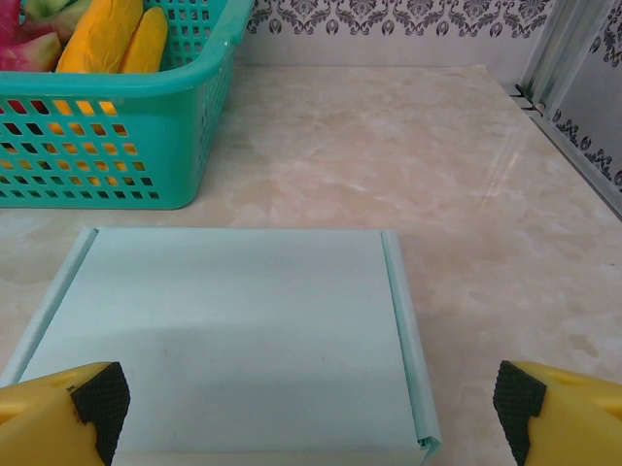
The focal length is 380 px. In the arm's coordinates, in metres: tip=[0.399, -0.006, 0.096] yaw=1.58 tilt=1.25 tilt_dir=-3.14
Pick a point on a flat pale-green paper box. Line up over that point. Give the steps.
Flat pale-green paper box: pixel (233, 330)
Where the gripper would land: (311, 439)
Gap right in the picture ≈ -0.031 m
Gap up in the picture ≈ 0.039 m
Picture right, in the arm's axes = (cos(yaw), sin(yaw)) = (cos(1.58), sin(1.58)) = (-0.009, 1.000)
Picture up, in the arm's axes = (-sin(yaw), cos(yaw)) = (-1.000, -0.009)
Move = gap right × picture right + gap up × picture up = -0.031 × (-0.009, 1.000) + 0.039 × (-1.000, -0.009) = (-0.039, -0.031) m
Goal = tip + move = (0.399, -0.006) + (-0.039, -0.031) = (0.360, -0.037) m
Distance to move = √((-0.039)² + (-0.031)²) = 0.050 m
Lined up before the move (within 0.02 m)? 0.050 ≥ 0.02, so no
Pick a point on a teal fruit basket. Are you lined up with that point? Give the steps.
Teal fruit basket: pixel (118, 136)
Where the gripper would land: (311, 439)
Gap right in the picture ≈ -0.099 m
Gap up in the picture ≈ 0.134 m
Picture right, in the arm's axes = (cos(yaw), sin(yaw)) = (cos(1.58), sin(1.58)) = (-0.009, 1.000)
Picture up, in the arm's axes = (-sin(yaw), cos(yaw)) = (-1.000, -0.009)
Move = gap right × picture right + gap up × picture up = -0.099 × (-0.009, 1.000) + 0.134 × (-1.000, -0.009) = (-0.133, -0.100) m
Goal = tip + move = (0.399, -0.006) + (-0.133, -0.100) = (0.266, -0.106) m
Distance to move = √((-0.133)² + (-0.100)²) = 0.166 m
Lined up (within 0.02 m)? 0.166 ≥ 0.02, so no
